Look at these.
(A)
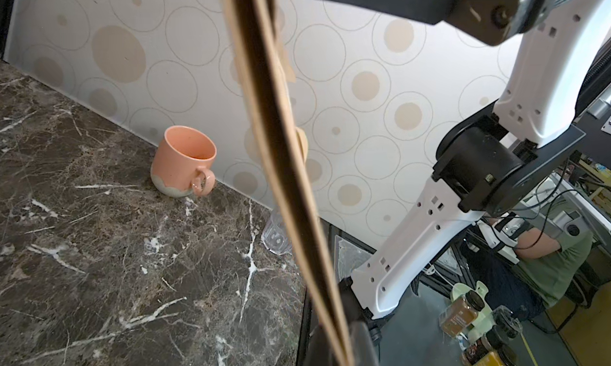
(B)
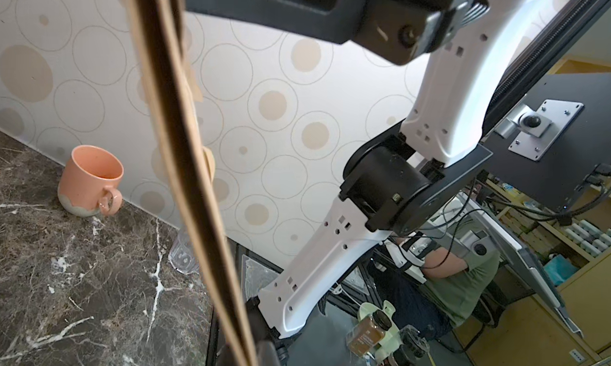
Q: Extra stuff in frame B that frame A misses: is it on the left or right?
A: Right
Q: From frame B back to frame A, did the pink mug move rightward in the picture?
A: Yes
